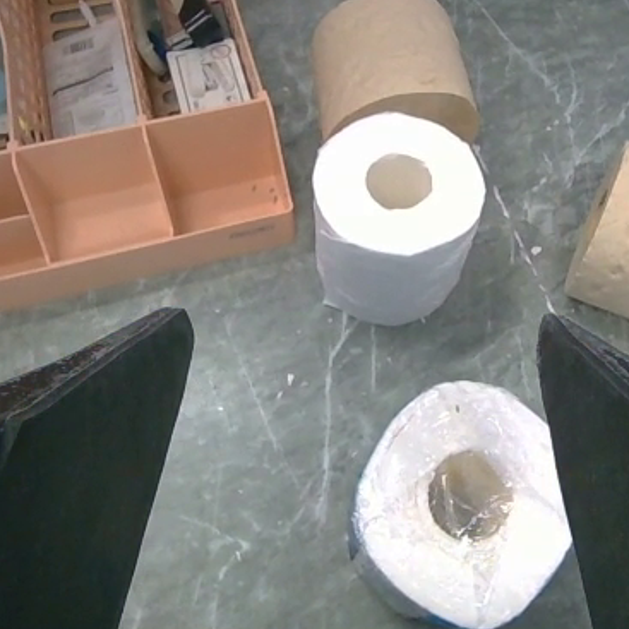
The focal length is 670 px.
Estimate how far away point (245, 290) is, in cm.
47.7
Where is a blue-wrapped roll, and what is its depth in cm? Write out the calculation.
Pixel: (461, 527)
Opposite edges: (371, 461), (563, 557)
Size in the image = √((563 − 371)² + (557 − 461)²) = 215 px
Real size ≈ 9.7 cm
Distance = focal length × real size / size in the image = 670 × 9.7 / 215 = 30.2 cm
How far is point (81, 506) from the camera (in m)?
0.103
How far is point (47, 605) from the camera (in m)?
0.094
